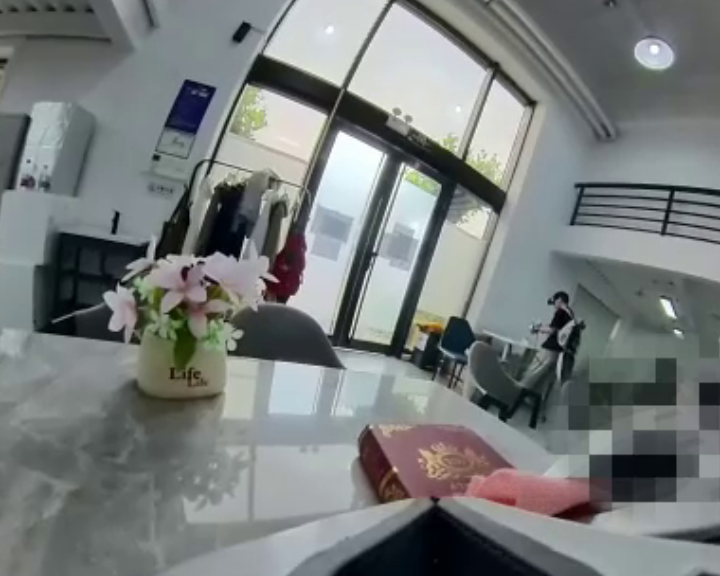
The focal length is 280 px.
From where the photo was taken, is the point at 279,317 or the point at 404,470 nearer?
the point at 404,470

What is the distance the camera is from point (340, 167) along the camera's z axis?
3.212m

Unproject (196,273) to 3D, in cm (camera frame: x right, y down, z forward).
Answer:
(-18.8, -2.2, 32.8)

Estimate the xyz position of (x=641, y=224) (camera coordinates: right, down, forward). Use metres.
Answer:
(3.794, -1.160, 2.901)

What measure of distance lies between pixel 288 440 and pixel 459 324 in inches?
116.51

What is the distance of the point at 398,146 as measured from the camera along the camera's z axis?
130.20 inches

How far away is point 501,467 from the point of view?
25.8 centimetres

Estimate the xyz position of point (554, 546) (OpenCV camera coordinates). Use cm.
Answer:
(4.4, 6.0, 3.9)

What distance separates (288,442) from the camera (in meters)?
0.308

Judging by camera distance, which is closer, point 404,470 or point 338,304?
point 404,470

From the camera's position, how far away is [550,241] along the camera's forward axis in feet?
12.775

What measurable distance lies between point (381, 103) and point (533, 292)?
10.826 ft

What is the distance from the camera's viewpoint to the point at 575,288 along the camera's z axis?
165.27 inches

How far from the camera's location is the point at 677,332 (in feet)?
10.360

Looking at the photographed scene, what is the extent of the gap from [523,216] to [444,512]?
14.500ft

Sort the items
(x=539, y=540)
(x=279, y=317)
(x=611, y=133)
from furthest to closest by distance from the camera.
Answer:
1. (x=611, y=133)
2. (x=279, y=317)
3. (x=539, y=540)

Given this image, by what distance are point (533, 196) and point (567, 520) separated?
15.069 ft

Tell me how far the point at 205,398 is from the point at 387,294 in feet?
10.640

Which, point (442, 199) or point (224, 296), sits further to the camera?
point (442, 199)

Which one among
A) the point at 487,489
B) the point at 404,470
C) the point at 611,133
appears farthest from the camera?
the point at 611,133

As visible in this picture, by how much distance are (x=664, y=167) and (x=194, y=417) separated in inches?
214.92

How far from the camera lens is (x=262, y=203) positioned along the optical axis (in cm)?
253.1

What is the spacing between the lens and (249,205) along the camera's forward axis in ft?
8.152
